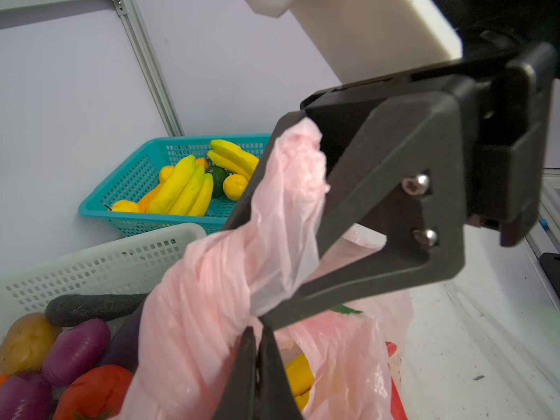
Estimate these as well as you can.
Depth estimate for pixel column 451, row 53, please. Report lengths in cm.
8.5cm.
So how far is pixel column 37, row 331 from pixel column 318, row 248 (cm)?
42.7cm.
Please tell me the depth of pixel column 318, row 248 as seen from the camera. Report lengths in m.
0.076m.
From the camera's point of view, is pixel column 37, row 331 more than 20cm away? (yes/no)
Yes.
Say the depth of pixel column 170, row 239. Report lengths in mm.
342mm.
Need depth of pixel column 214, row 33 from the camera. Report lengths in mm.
469mm.
